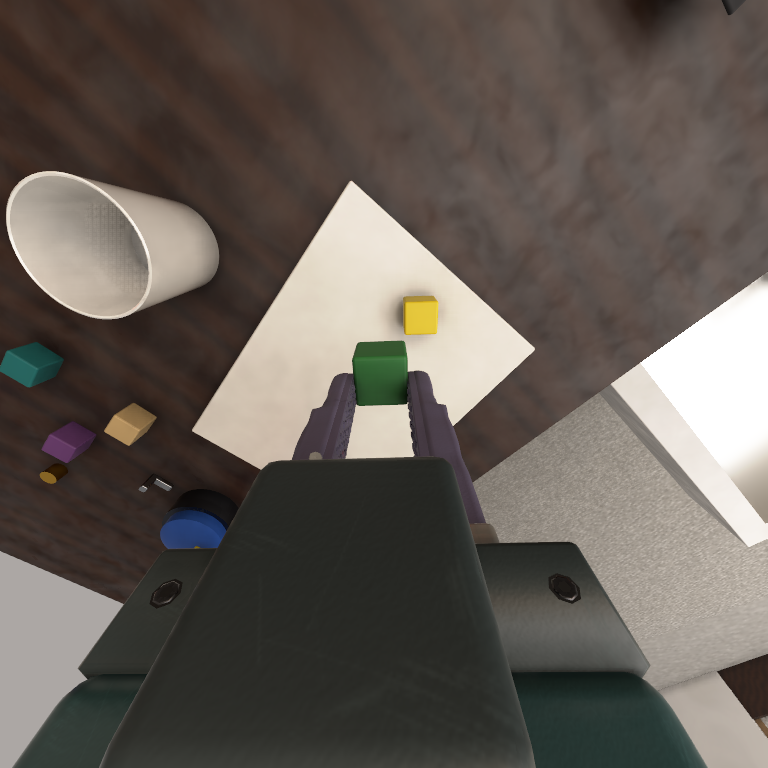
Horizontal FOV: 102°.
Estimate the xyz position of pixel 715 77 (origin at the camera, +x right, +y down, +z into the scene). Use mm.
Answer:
(232, -215, 218)

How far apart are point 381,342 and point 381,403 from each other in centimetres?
3.5

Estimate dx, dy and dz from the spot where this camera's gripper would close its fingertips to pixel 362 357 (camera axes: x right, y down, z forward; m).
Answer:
(-0.009, -0.014, -0.014)

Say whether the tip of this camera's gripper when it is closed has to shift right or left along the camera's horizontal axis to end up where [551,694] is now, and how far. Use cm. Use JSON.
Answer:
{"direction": "right", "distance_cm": 2.2}

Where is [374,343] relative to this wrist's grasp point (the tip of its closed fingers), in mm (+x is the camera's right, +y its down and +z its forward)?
(-4, -24, 5)

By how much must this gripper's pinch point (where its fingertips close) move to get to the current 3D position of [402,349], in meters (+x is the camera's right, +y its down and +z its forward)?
(0.011, -0.019, -0.006)

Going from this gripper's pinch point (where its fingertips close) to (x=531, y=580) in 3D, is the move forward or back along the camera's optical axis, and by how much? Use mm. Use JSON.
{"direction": "back", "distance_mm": 116}

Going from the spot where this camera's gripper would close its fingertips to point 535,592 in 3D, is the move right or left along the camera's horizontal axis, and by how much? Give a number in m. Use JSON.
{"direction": "right", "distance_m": 0.026}

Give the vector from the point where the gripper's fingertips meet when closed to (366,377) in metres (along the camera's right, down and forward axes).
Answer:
(-0.008, -0.004, -0.010)

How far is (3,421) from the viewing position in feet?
1.149

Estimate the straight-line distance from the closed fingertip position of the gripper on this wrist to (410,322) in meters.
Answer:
0.107

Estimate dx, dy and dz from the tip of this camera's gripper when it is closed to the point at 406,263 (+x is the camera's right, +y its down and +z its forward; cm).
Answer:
(2.1, -10.4, 9.7)

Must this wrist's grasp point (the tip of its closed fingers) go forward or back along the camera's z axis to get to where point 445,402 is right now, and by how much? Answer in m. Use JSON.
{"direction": "forward", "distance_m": 0.155}

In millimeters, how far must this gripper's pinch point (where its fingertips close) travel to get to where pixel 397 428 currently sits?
177

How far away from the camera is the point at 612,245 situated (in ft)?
0.868

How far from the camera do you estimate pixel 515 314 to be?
0.291 metres

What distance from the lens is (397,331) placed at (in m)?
0.291

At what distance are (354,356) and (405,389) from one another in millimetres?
31

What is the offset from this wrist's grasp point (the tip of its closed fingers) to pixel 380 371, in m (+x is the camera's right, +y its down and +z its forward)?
(0.000, -0.007, -0.012)

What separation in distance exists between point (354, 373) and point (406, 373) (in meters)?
0.026
